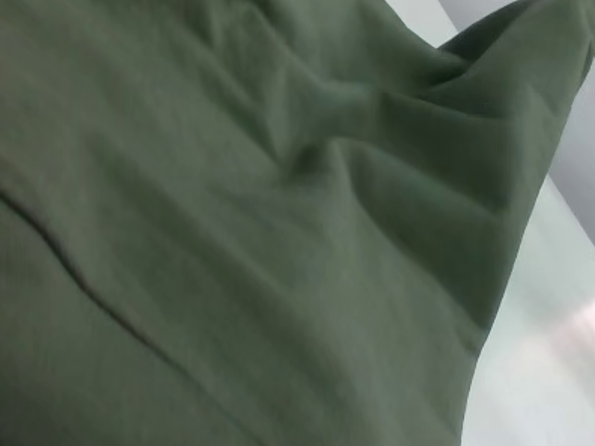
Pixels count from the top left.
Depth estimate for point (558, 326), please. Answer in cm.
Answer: 58.6 cm.
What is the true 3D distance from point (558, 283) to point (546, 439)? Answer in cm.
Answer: 21.7 cm.
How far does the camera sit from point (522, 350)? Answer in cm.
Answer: 50.3 cm.
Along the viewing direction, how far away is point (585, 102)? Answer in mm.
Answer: 848 mm.
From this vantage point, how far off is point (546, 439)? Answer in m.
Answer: 0.452 m.
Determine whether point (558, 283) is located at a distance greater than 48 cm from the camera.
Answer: Yep.
